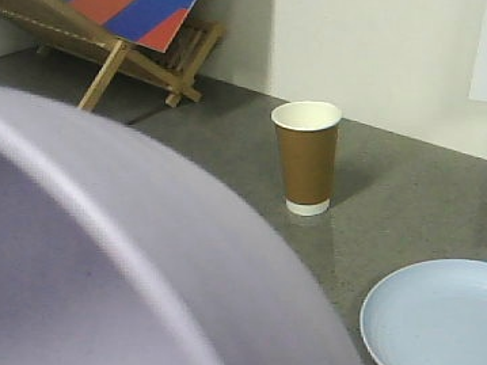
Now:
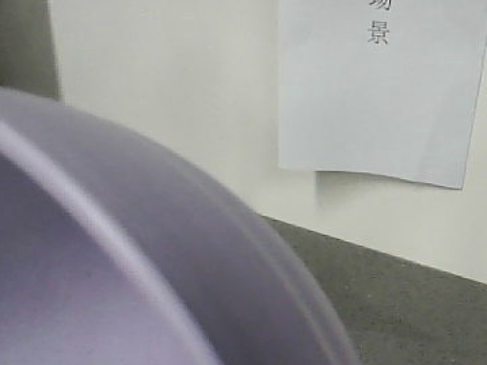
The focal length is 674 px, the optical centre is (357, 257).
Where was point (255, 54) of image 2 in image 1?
[453, 8]
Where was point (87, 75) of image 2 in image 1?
[299, 28]
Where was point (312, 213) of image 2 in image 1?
[483, 144]
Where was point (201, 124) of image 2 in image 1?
[394, 68]
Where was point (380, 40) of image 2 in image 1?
out of view
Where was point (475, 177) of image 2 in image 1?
out of view
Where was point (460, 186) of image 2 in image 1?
out of view
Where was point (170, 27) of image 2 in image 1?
out of view
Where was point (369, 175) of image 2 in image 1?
out of view
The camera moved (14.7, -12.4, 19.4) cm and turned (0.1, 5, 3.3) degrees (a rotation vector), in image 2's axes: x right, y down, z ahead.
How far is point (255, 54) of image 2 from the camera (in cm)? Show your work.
Match in image 1: (453, 8)
Lens distortion: small
Without the rotation = (453, 8) rotated by (-0.1, -5, -3.3) degrees = (379, 8)
Parallax in x = 379 - 255 = 124 px
Pixels from centre = 379 - 357 = 22 px
Depth = (focal length * move right - pixels from centre * move ahead) / parallax = (674 * 14.7 - 22 * 19.4) / 124 = (9907.8 - 426.8) / 124 = 9481 / 124 = 76.5 cm
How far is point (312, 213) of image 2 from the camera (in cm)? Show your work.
Match in image 1: (483, 144)
Lens distortion: small
Without the rotation = (483, 144) rotated by (-0.1, -5, -3.3) degrees = (416, 141)
Parallax in x = 416 - 312 = 104 px
Pixels from centre = 416 - 357 = 59 px
Depth = (focal length * move right - pixels from centre * move ahead) / parallax = (674 * 14.7 - 59 * 19.4) / 104 = (9907.8 - 1144.6) / 104 = 8763.2 / 104 = 84.3 cm
